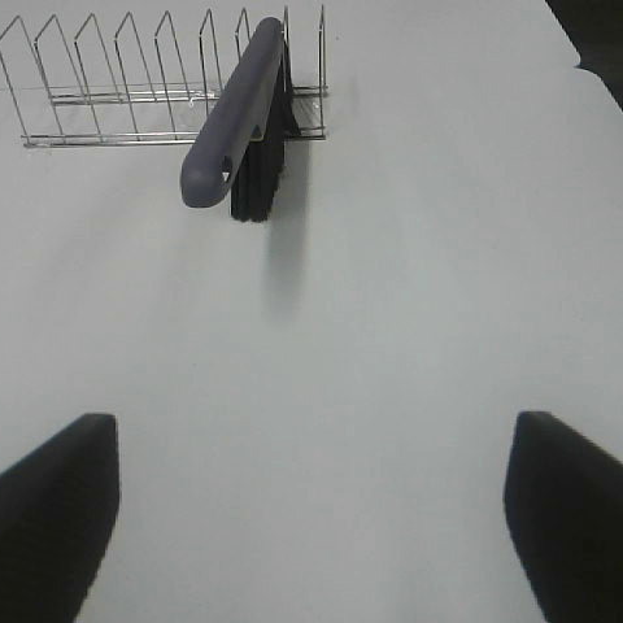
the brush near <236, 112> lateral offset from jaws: left: 0.046 meters
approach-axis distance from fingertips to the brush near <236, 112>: 0.370 meters
